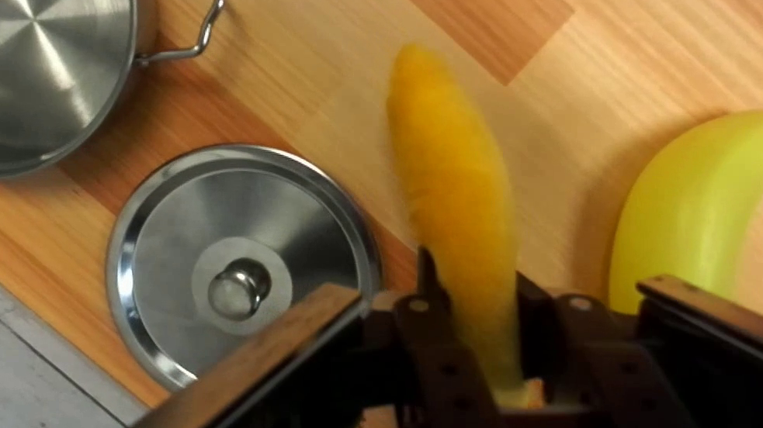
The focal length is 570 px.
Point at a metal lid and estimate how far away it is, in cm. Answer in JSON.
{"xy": [240, 228], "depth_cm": 19.8}
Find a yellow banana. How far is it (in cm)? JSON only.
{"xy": [705, 177], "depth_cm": 15.7}
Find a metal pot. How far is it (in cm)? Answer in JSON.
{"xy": [12, 20], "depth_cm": 18.6}
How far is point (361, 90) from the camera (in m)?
0.189
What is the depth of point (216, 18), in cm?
18.6
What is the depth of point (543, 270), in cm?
19.3
